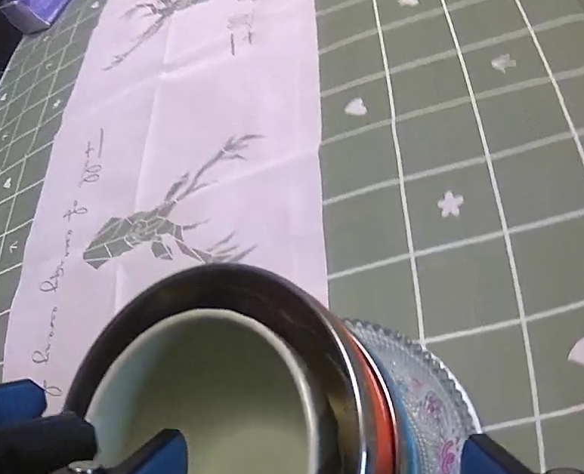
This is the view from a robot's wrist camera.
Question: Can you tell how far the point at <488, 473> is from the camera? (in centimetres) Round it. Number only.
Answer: 11

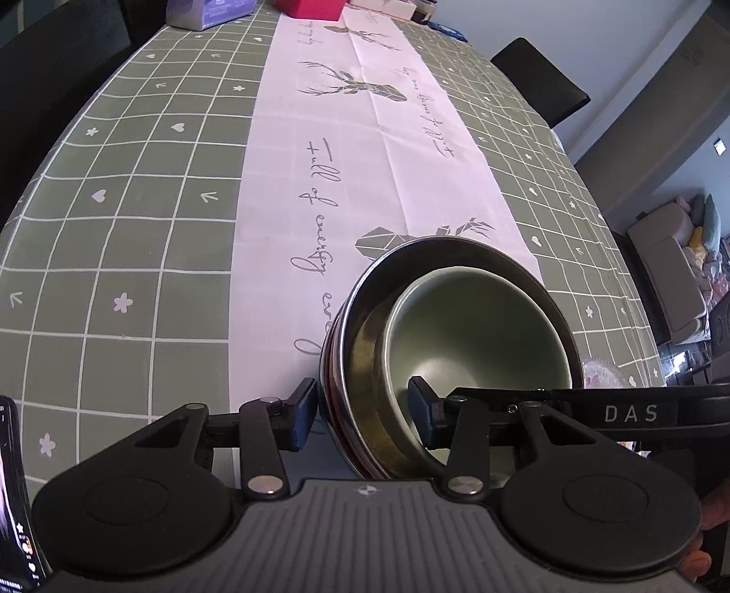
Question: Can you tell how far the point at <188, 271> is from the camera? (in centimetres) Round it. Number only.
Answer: 21

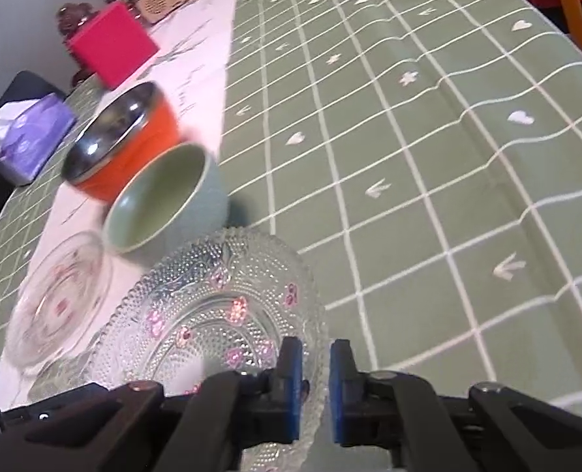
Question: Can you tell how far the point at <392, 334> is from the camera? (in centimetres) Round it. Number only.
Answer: 23

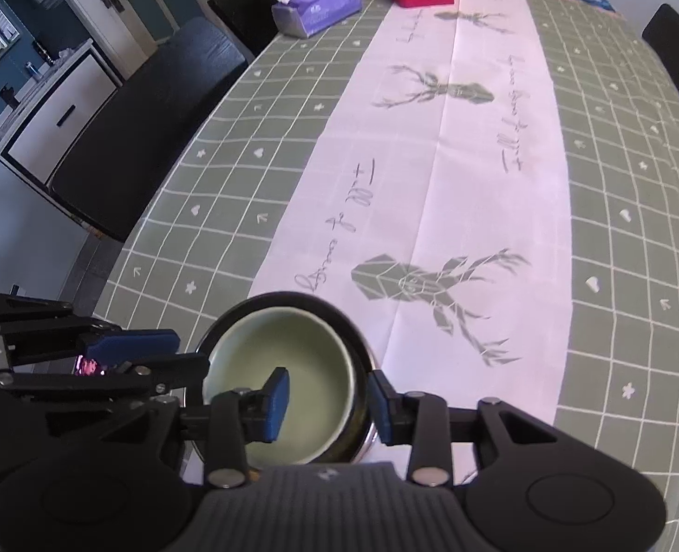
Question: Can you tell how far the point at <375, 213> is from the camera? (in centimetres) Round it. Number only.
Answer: 35

